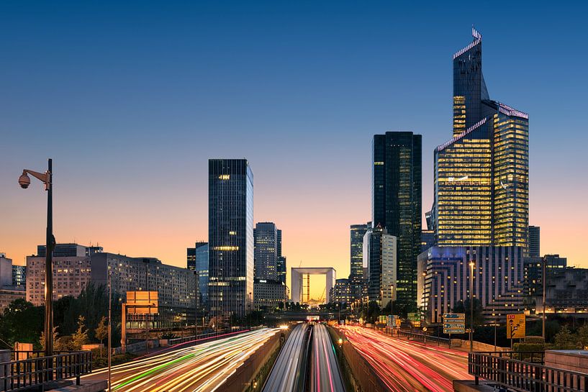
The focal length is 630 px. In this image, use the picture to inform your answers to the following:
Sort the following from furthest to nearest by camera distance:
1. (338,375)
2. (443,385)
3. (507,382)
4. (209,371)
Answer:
(338,375)
(209,371)
(443,385)
(507,382)

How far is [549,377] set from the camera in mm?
22234

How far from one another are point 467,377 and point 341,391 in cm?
1374

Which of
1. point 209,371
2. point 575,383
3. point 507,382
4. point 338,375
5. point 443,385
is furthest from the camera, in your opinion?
point 338,375

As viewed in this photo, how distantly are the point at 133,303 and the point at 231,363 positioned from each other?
694 inches

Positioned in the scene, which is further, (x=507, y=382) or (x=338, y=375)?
(x=338, y=375)

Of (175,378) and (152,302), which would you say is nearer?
(175,378)

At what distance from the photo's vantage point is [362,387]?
2100 inches

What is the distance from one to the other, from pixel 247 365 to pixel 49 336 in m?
31.7

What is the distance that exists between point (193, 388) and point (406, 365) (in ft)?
86.2

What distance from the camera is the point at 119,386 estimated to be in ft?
154

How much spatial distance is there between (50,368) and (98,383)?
3269 millimetres

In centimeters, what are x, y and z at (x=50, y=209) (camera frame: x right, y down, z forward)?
(-1035, 58, 2681)

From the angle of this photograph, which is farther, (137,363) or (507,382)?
(137,363)

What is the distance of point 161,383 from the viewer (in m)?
49.1

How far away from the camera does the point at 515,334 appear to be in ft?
179

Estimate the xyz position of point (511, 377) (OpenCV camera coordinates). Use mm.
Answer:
(9424, 7895, 27312)

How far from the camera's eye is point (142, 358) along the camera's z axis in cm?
7506

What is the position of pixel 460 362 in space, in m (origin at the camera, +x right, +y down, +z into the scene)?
(17.05, 17.05, 64.31)

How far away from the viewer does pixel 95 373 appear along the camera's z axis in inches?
2185

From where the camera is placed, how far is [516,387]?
23312 millimetres

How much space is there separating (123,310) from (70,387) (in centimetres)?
4792

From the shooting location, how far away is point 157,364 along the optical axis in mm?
67250
